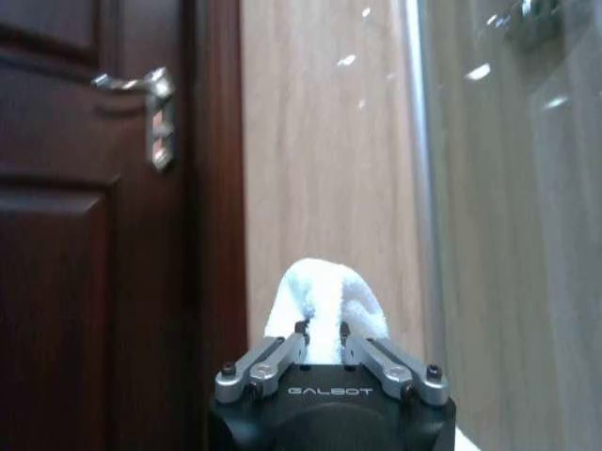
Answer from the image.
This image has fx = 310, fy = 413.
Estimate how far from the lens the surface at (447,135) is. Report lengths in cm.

about 83.1 centimeters

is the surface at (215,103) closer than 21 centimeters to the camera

nope

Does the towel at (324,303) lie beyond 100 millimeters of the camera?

yep

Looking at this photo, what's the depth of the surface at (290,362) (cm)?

about 16.3 centimeters

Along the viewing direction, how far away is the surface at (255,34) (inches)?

about 23.8 inches

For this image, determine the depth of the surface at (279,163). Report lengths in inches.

about 23.9 inches

